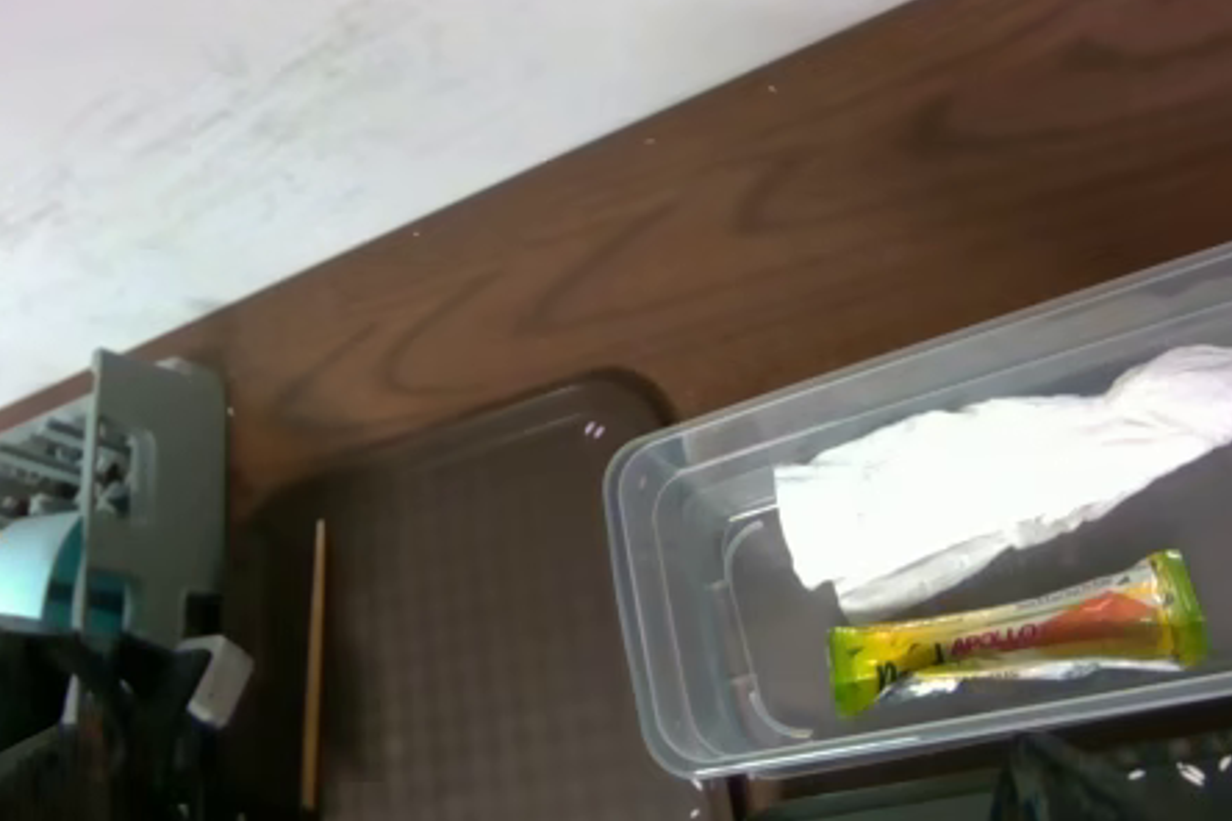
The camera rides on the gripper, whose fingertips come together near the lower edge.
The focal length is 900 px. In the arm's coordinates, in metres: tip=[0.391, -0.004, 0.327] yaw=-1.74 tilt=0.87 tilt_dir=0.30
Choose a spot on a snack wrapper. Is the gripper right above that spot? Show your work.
Snack wrapper: at (1122, 622)
Where the gripper would land: (919, 790)
Gap right in the image ≈ 0.081 m
Gap up in the image ≈ 0.060 m
Image right, in the arm's axes = (cos(yaw), sin(yaw)) = (cos(-1.74), sin(-1.74)) = (-0.168, -0.986)
Image up, in the arm's axes = (-sin(yaw), cos(yaw)) = (0.986, -0.168)
Move = gap right × image right + gap up × image up = 0.081 × (-0.168, -0.986) + 0.060 × (0.986, -0.168) = (0.046, -0.090) m
Target = tip + move = (0.391, -0.004) + (0.046, -0.090) = (0.437, -0.094) m
Distance to move = √(0.046² + (-0.090)²) = 0.101 m
Lined up (within 0.02 m)? 0.101 ≥ 0.02, so no
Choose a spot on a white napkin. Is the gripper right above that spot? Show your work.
White napkin: at (969, 484)
Where the gripper would land: (919, 790)
Gap right in the image ≈ 0.037 m
Gap up in the image ≈ 0.118 m
Image right, in the arm's axes = (cos(yaw), sin(yaw)) = (cos(-1.74), sin(-1.74)) = (-0.168, -0.986)
Image up, in the arm's axes = (-sin(yaw), cos(yaw)) = (0.986, -0.168)
Move = gap right × image right + gap up × image up = 0.037 × (-0.168, -0.986) + 0.118 × (0.986, -0.168) = (0.110, -0.056) m
Target = tip + move = (0.391, -0.004) + (0.110, -0.056) = (0.501, -0.060) m
Distance to move = √(0.110² + (-0.056)²) = 0.123 m
Lined up (within 0.02 m)? 0.123 ≥ 0.02, so no
